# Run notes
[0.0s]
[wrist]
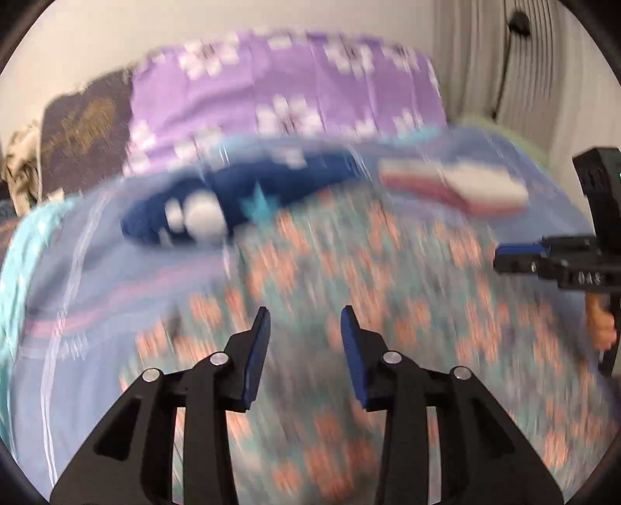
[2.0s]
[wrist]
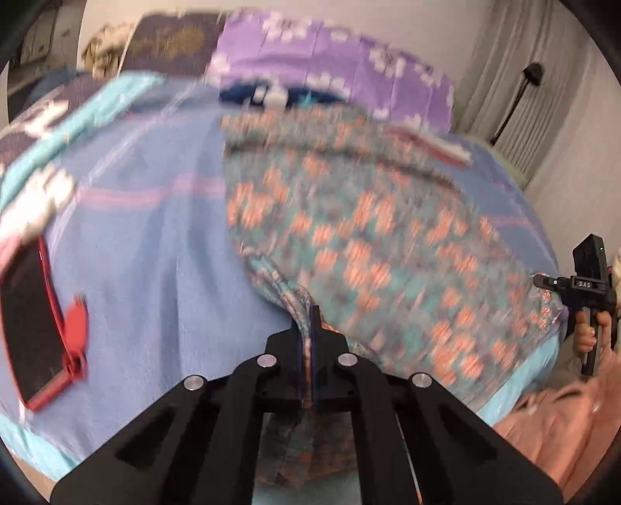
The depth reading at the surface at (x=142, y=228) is 17.9cm.
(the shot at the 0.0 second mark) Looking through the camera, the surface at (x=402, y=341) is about 17.7cm away.
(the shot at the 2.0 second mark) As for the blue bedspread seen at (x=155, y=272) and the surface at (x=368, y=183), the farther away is the surface at (x=368, y=183).
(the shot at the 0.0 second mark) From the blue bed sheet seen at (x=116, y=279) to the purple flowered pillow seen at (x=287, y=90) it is 82.9cm.
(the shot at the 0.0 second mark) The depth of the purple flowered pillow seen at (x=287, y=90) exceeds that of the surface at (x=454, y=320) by 54.9cm.
